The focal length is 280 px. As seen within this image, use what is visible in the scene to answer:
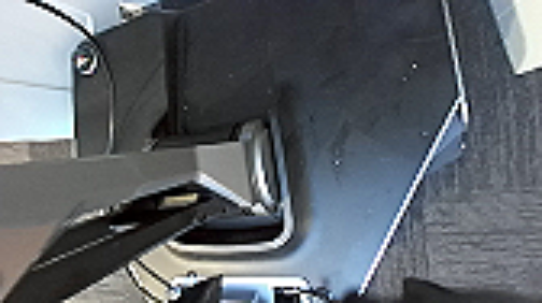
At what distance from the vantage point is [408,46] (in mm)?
365

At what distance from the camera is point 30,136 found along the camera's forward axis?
0.541m

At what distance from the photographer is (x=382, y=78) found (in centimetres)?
37.4

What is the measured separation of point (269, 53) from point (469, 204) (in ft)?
1.740

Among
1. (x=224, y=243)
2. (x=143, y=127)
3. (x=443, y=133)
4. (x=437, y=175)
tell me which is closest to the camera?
(x=443, y=133)

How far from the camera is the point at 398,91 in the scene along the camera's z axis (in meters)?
0.367

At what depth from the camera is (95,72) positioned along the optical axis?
0.548 m

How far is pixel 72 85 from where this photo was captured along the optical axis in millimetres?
570

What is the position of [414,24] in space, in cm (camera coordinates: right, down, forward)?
(19.6, -16.8, 36.2)

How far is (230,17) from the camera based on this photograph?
1.647ft

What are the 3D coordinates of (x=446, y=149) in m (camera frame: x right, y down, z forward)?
(0.244, -0.006, 0.373)

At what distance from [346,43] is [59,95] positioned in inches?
23.15

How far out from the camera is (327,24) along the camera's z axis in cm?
40.1

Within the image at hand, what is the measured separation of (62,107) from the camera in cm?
60.0

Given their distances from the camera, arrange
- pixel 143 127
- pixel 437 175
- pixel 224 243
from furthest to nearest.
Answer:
pixel 437 175 > pixel 143 127 > pixel 224 243

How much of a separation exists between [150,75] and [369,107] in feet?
1.235

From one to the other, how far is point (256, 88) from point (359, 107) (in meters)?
0.169

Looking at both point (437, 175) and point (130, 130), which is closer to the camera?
point (130, 130)

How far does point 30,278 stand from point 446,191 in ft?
2.301

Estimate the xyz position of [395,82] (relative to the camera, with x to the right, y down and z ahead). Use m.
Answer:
(0.173, -0.094, 0.368)

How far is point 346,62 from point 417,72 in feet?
0.297

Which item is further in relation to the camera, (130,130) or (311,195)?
(130,130)
